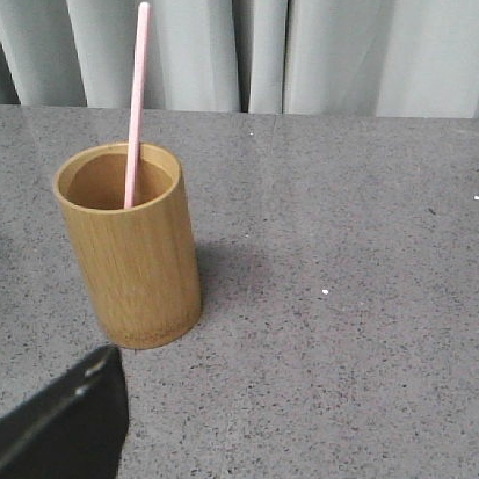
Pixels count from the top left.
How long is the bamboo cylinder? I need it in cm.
around 14.6 cm
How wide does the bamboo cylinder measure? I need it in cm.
around 7.4 cm
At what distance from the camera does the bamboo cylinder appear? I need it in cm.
around 35.9 cm
